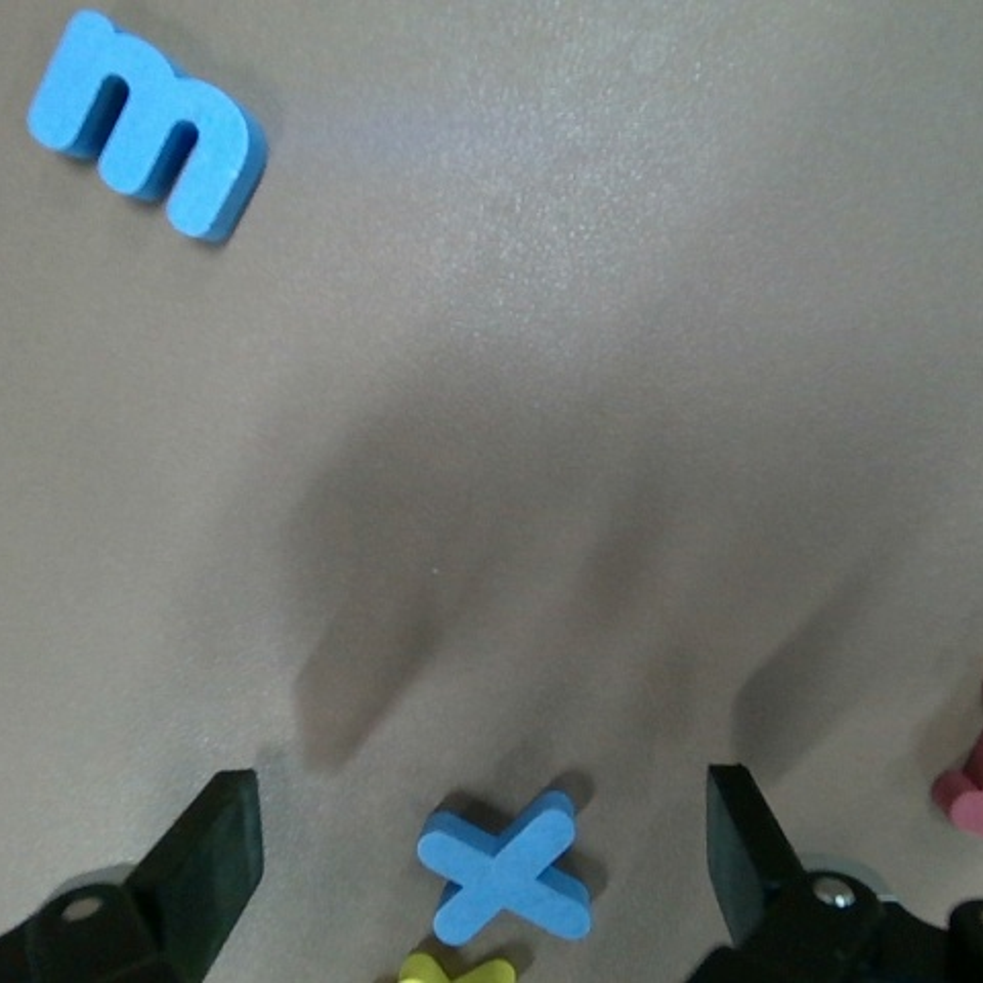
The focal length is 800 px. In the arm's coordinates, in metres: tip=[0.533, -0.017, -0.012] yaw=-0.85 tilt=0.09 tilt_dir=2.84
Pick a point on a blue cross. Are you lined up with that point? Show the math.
Blue cross: at (502, 871)
Going straight down, the gripper lands at: (484, 783)
Gap right in the picture ≈ 0.004 m
Gap up in the picture ≈ -0.012 m
Picture right, in the arm's axes = (cos(yaw), sin(yaw)) = (cos(-0.85), sin(-0.85)) = (0.660, -0.751)
Picture up, in the arm's axes = (-sin(yaw), cos(yaw)) = (0.751, 0.660)
Move = gap right × picture right + gap up × picture up = 0.004 × (0.660, -0.751) + (-0.012) × (0.751, 0.660) = (-0.006, -0.011) m
New position = tip + move = (0.533, -0.017) + (-0.006, -0.011) = (0.527, -0.028) m
Length of the move = √((-0.006)² + (-0.011)²) = 0.013 m
Lined up (within 0.02 m)? 0.013 < 0.02, so yes
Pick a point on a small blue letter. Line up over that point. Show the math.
Small blue letter: at (115, 103)
Going straight down, the gripper lands at: (484, 783)
Gap right in the picture ≈ -0.061 m
Gap up in the picture ≈ 0.132 m
Picture right, in the arm's axes = (cos(yaw), sin(yaw)) = (cos(-0.85), sin(-0.85)) = (0.660, -0.751)
Picture up, in the arm's axes = (-sin(yaw), cos(yaw)) = (0.751, 0.660)
Move = gap right × picture right + gap up × picture up = -0.061 × (0.660, -0.751) + 0.132 × (0.751, 0.660) = (0.059, 0.133) m
New position = tip + move = (0.533, -0.017) + (0.059, 0.133) = (0.592, 0.116) m
Length of the move = √(0.059² + 0.133²) = 0.145 m
Lined up to begin with (within 0.02 m)? 0.145 ≥ 0.02, so no
